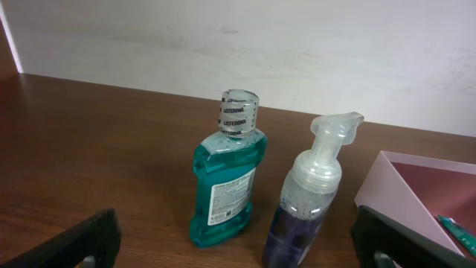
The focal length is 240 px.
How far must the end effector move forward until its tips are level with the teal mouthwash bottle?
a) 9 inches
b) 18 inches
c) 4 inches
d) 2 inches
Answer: c
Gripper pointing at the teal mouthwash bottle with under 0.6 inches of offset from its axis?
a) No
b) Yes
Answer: a
